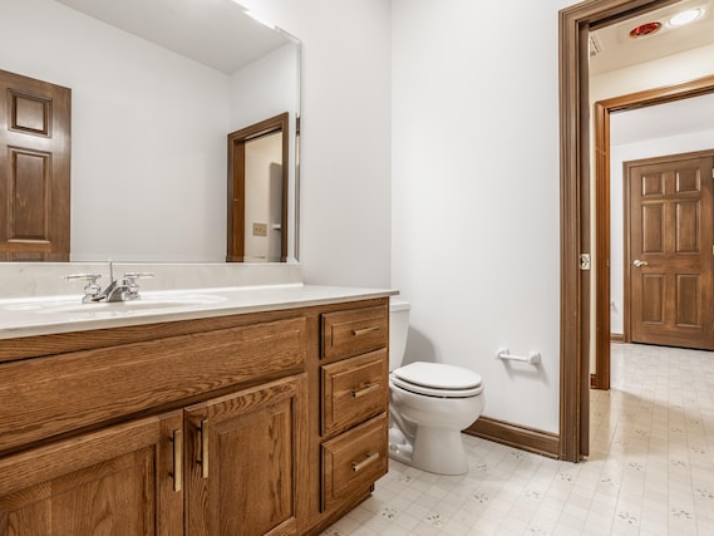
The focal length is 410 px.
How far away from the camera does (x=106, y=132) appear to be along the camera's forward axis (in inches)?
52.6

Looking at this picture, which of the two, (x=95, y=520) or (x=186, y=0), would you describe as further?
(x=186, y=0)

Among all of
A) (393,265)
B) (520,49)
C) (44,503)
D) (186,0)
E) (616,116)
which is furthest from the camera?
(616,116)

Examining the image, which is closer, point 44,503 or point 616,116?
point 44,503

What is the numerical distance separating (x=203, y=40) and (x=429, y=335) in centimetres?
174

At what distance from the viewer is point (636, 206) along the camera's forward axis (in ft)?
14.4

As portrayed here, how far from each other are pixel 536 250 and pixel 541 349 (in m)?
0.46

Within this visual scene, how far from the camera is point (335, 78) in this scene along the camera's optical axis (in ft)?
6.80

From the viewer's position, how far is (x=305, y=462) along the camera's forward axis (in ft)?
3.92

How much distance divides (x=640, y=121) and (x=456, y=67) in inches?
110

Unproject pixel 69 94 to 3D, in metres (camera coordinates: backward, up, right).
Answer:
(-1.26, 0.53, -0.88)

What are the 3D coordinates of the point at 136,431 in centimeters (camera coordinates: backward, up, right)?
(-83, -33, -44)

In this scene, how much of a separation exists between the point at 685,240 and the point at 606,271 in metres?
2.21

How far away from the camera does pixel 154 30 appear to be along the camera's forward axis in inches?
57.3

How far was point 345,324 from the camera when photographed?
1.32 m

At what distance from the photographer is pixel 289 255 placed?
186 cm

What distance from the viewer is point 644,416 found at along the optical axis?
2.32 metres

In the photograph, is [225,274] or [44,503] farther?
[225,274]

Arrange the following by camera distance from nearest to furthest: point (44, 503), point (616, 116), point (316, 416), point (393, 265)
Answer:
point (44, 503) → point (316, 416) → point (393, 265) → point (616, 116)

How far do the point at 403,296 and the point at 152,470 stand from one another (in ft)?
5.55

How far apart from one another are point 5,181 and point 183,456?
2.96 feet

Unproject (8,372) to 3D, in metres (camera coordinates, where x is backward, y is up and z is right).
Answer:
(-0.67, -0.17, -0.57)

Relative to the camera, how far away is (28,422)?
0.69m
